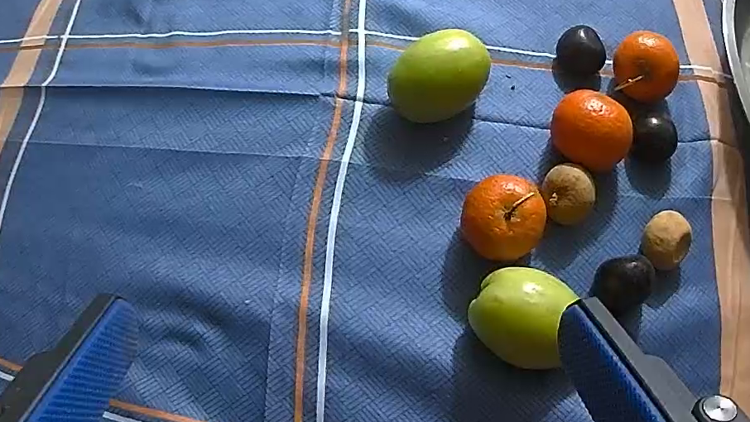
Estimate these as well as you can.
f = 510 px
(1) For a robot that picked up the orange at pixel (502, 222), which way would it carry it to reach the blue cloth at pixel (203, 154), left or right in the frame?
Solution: left
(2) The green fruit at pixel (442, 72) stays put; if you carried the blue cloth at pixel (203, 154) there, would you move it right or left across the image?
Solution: right
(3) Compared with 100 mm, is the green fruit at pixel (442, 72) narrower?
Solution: yep
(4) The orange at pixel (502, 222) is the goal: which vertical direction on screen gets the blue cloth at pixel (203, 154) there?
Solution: down
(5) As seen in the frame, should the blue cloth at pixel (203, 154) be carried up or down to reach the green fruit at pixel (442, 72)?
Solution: up
